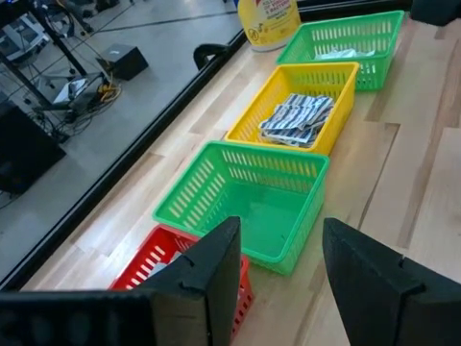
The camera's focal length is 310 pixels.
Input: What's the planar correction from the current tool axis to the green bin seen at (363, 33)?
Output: You'd move 14.7 cm to the right and 9.7 cm up.
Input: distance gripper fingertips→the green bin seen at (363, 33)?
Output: 43.5 cm, roughly.
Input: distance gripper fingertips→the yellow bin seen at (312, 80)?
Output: 34.3 cm, roughly.
